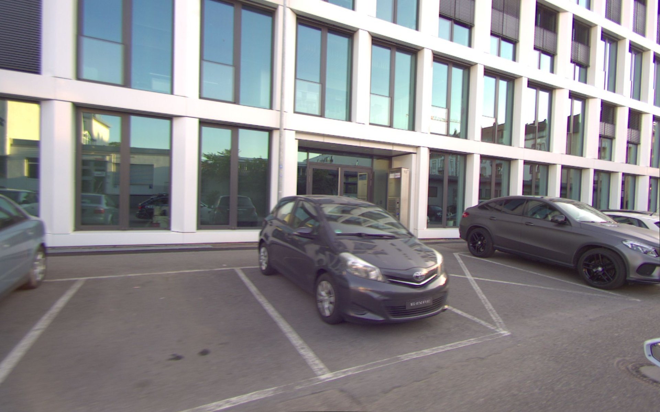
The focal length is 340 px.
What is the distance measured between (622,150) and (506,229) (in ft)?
54.5

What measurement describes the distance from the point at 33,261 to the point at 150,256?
2.24m

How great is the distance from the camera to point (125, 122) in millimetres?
8560

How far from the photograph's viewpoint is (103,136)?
27.3 ft

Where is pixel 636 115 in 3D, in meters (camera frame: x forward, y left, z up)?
(19.55, -17.58, 5.16)

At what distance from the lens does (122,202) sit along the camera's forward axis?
8580 millimetres

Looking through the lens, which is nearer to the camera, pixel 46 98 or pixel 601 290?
pixel 601 290

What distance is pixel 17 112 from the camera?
87.8 ft

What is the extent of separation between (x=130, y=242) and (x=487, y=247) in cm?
911

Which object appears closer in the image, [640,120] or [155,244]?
[155,244]

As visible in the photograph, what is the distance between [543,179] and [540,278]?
1138 cm

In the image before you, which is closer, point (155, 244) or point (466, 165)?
point (155, 244)

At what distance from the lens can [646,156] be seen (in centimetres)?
2043

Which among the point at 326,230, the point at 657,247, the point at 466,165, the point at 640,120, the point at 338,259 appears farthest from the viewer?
the point at 640,120

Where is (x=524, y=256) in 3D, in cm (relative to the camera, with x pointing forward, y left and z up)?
(927, -526, -128)

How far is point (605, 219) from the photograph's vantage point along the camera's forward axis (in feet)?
24.1

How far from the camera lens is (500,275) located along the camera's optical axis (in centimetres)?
705

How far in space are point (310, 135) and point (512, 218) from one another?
6.10m

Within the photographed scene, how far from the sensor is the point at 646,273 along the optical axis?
6.11 metres

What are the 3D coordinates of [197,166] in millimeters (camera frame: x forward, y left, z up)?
(9262, 3692, 1111)

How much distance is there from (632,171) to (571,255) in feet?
58.0

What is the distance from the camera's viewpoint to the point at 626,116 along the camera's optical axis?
62.5ft

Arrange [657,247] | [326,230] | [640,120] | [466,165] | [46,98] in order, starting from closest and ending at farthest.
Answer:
[326,230] < [657,247] < [46,98] < [466,165] < [640,120]
